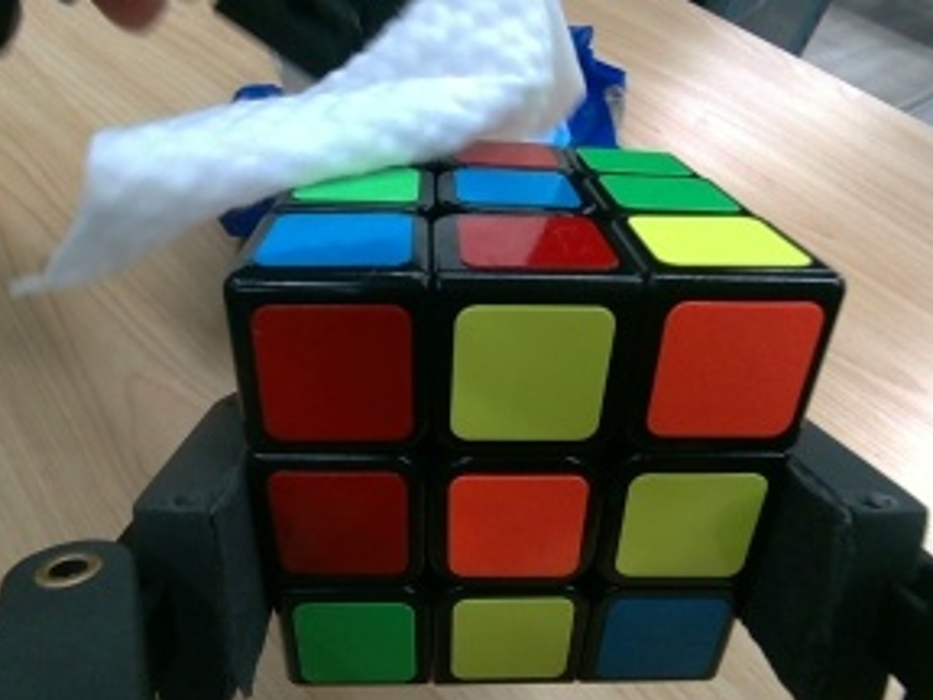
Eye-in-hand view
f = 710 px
Width-wise, the scrambled colour cube comes in at 58 mm.
The scrambled colour cube is at a depth of 73 mm.
The distance between the lens and the wipe is 111 mm.
